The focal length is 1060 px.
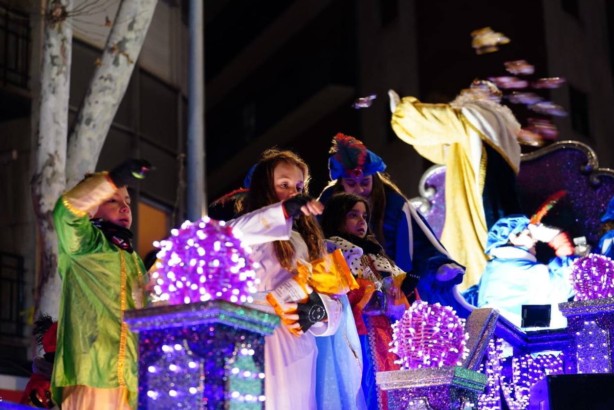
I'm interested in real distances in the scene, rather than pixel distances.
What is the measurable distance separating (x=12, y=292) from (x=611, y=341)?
10.2m

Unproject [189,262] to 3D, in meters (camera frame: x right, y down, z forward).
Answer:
(-0.42, 0.21, 3.86)

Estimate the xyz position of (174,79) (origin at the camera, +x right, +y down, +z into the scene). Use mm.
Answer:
(-2397, -2278, 19285)

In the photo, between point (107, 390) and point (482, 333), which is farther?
point (482, 333)

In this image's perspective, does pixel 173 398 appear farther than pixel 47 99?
No

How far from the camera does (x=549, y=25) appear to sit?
21.3 meters

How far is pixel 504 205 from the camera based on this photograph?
31.5 ft

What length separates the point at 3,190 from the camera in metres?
15.5

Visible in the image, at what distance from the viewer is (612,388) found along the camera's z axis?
6031mm

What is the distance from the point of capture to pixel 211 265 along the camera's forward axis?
3.83 metres

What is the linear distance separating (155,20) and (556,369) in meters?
13.1

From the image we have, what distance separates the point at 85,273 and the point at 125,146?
1258 centimetres

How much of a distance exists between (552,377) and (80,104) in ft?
19.9

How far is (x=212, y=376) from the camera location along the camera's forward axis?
365 cm

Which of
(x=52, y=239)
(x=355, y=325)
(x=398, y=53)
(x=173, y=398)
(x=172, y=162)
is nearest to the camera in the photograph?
(x=173, y=398)

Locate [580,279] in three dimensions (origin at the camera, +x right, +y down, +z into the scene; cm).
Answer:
(184, 50, 715)

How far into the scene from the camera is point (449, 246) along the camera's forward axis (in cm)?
951

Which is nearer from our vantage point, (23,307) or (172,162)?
(23,307)

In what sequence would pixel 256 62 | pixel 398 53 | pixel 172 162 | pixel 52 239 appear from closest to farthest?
pixel 52 239
pixel 172 162
pixel 398 53
pixel 256 62

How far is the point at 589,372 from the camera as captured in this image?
6785 mm

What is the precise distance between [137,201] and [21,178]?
2526mm

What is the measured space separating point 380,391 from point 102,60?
19.4 ft

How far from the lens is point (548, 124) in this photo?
2145cm
